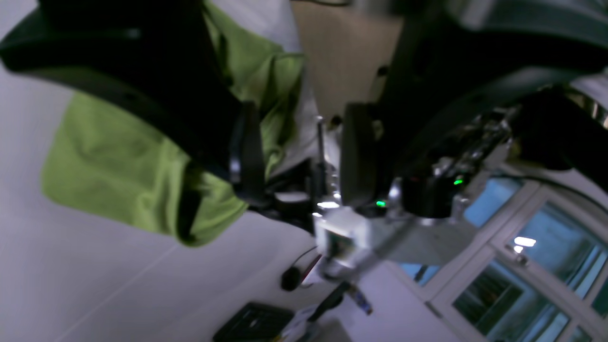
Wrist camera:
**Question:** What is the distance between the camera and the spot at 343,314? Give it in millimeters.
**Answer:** ~1380 mm.

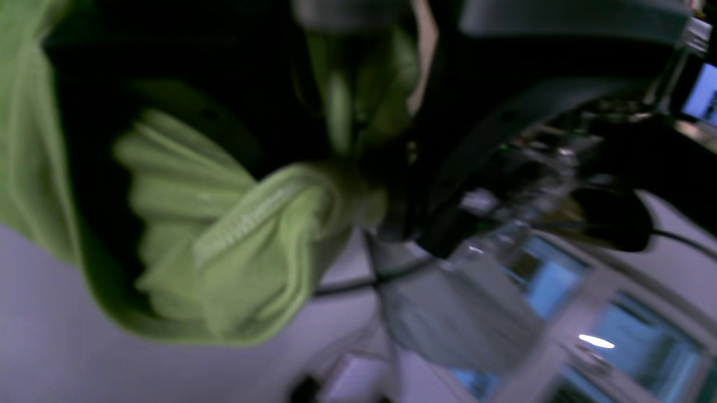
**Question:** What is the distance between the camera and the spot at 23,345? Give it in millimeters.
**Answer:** ~213 mm.

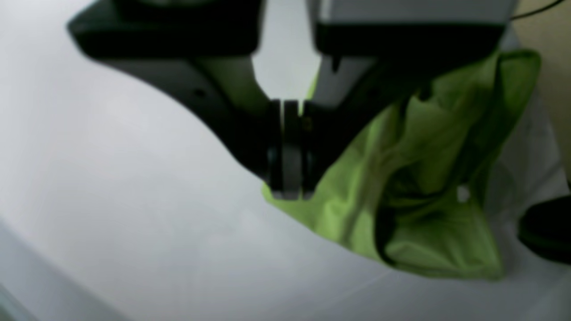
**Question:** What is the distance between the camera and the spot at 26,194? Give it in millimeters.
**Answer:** ~271 mm.

